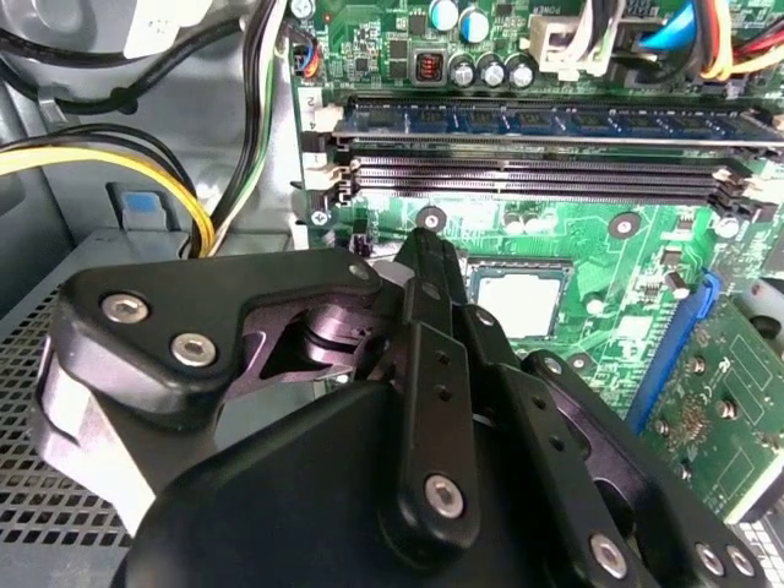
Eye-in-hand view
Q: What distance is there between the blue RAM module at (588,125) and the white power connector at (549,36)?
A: Around 2.8cm.
